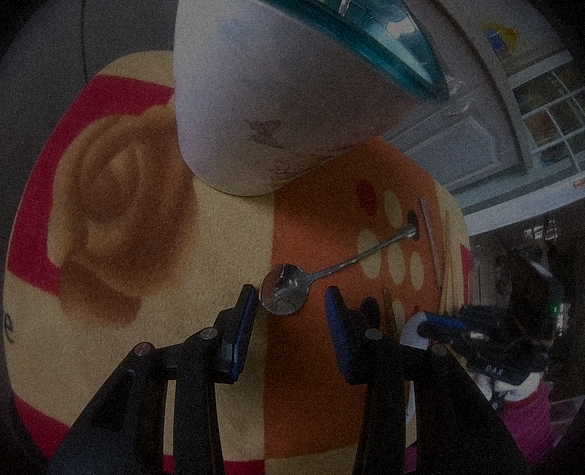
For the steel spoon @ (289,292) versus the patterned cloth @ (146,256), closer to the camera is the patterned cloth.
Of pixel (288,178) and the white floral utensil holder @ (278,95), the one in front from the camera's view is the white floral utensil holder @ (278,95).
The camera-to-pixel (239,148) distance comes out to 8.3 cm.
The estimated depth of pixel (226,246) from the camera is 12.6 cm.
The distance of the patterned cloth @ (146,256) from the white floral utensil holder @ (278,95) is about 10.1 cm.
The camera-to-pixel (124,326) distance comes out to 8.7 cm.
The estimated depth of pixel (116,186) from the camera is 9.9 cm.
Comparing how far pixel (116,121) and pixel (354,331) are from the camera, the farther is pixel (116,121).
